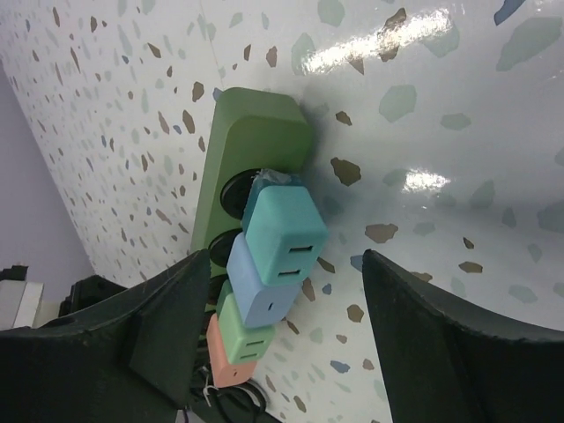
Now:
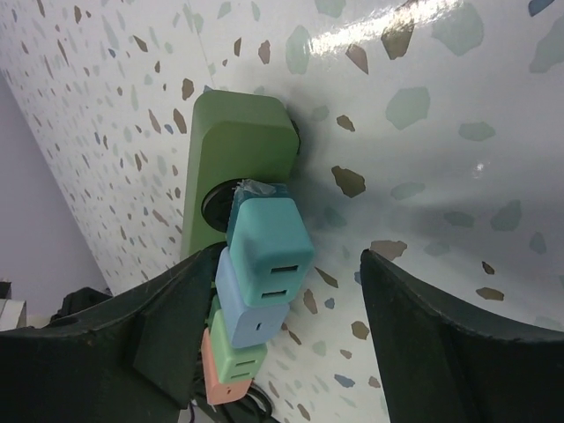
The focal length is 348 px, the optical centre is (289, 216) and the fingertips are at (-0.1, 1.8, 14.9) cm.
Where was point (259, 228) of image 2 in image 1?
[278, 211]
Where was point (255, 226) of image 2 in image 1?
[274, 209]
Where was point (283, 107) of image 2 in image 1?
[296, 103]
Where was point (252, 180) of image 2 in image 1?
[270, 169]
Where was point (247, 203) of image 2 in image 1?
[266, 189]
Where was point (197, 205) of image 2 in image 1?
[217, 193]
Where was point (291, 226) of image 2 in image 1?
[306, 209]
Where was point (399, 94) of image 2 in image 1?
[390, 91]
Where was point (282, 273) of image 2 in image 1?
[298, 253]
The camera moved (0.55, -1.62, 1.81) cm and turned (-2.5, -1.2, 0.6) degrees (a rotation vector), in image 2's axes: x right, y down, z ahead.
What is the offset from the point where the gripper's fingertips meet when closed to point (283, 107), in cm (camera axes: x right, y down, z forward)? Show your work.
Match in image 1: (296, 103)
Lens distortion: small
With the camera's turn undone = (296, 103) rotated by (2.5, 1.2, -0.6) degrees = (302, 86)
Shift in y = 86 - 107 = -21 px
Pixels from centre = 86 - 216 = -130 px
Depth = (focal length × move down - pixels from centre × move ahead) / shift = (348 × (-1.62) - (-130) × 1.81) / (-21) = (-563.76 - (-235.3)) / (-21) = -328.46 / (-21) = 15.6 cm
Right of the camera = (x - centre x) × depth / focal length = (283 - 289) × 15.6 / 348 = -0.3 cm
Down from the camera = (y - centre y) × depth / focal length = (107 - 216) × 15.6 / 348 = -4.9 cm
From the fingertips = (right, down, depth) - fingertips = (-0.3, -4.9, 15.6) - (-0.1, 1.8, 14.9) = (-0.2, -6.7, 0.7) cm
Would closing now pinch that exact spot? no
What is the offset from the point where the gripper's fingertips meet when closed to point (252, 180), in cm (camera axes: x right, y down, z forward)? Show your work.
Match in image 1: (270, 169)
Lens distortion: small
With the camera's turn undone = (270, 169) rotated by (2.5, 1.2, -0.6) degrees = (277, 154)
Shift in y = 154 - 180 = -26 px
Pixels from centre = 154 - 216 = -62 px
Depth = (focal length × move down - pixels from centre × move ahead) / shift = (348 × (-1.62) - (-62) × 1.81) / (-26) = (-563.76 - (-112.22)) / (-26) = -451.54 / (-26) = 17.4 cm
Right of the camera = (x - centre x) × depth / focal length = (252 - 289) × 17.4 / 348 = -1.8 cm
Down from the camera = (y - centre y) × depth / focal length = (180 - 216) × 17.4 / 348 = -1.8 cm
From the fingertips = (right, down, depth) - fingertips = (-1.8, -1.8, 17.4) - (-0.1, 1.8, 14.9) = (-1.7, -3.6, 2.5) cm
Would closing now pinch that exact spot? no
